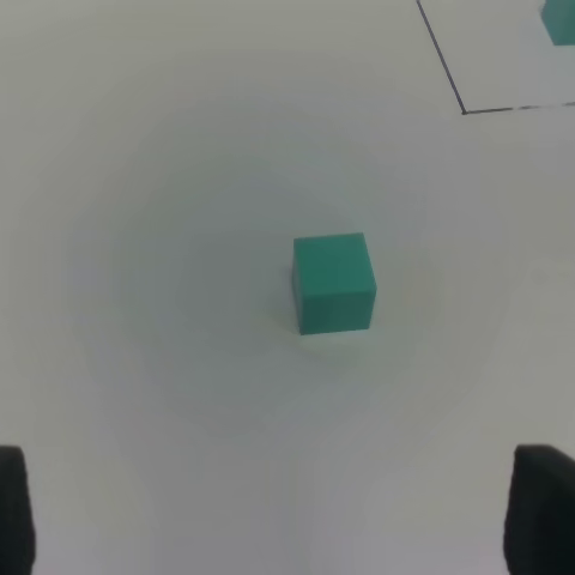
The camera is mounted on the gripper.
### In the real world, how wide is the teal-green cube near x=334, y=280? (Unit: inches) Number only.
1.7

